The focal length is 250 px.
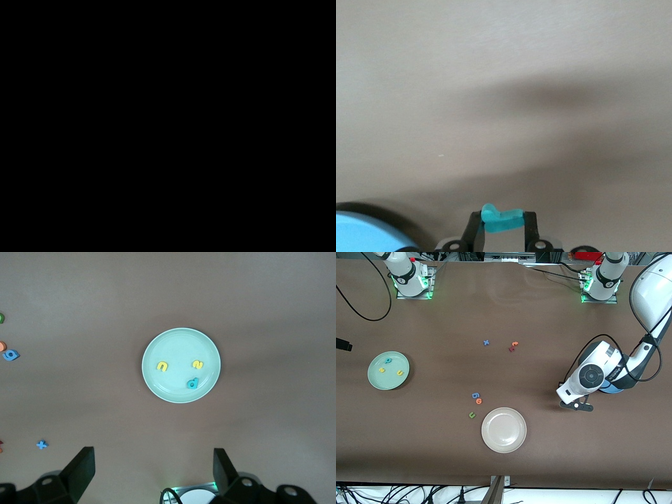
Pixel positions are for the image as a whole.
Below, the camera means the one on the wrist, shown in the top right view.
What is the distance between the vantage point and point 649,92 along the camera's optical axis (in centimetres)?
19.5

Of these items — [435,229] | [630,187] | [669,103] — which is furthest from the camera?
[435,229]

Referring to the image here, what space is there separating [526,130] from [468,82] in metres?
0.065

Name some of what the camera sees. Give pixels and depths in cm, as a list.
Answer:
- blue plate (351,244): 27.3 cm

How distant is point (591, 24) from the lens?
0.620 feet

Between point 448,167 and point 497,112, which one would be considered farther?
point 448,167

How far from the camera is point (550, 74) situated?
20.3 centimetres

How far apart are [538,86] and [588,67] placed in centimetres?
4.3

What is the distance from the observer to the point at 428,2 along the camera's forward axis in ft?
0.664

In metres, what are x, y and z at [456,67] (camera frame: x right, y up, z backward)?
(-0.040, 0.049, -0.213)

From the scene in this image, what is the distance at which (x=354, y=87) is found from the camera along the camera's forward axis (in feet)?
0.758

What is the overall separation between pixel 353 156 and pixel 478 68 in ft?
0.506

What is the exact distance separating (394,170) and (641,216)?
0.243m

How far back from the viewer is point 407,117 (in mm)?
231

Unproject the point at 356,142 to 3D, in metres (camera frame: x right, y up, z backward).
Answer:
(-0.143, -0.016, -0.246)

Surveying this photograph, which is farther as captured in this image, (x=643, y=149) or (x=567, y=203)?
(x=567, y=203)

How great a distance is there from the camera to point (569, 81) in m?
0.202

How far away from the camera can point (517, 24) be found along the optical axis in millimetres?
197
